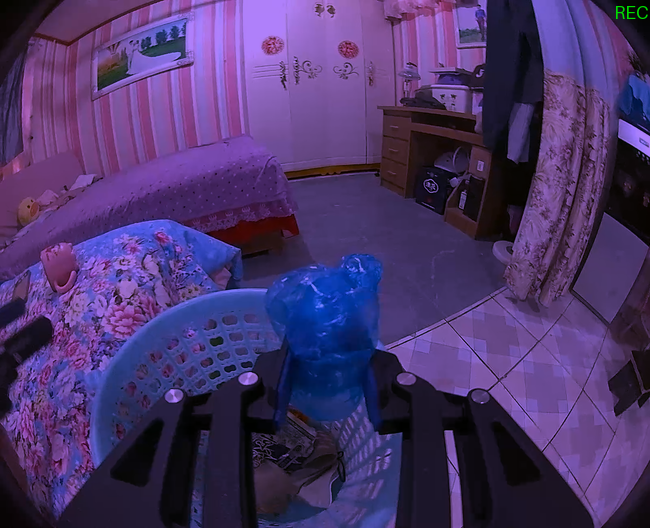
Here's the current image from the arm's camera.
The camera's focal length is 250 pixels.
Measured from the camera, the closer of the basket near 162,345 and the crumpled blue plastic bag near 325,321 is the crumpled blue plastic bag.
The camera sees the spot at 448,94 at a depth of 138.5 cm.
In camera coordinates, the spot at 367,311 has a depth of 9.4 cm.
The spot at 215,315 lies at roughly 23.0 cm from the camera.
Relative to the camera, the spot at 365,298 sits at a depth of 9.5 cm.
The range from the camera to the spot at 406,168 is 174.4 cm.
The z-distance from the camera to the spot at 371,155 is 248.9 cm.
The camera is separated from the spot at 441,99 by 147.1 cm.
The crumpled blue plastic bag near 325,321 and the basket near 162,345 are 20.2 cm apart.
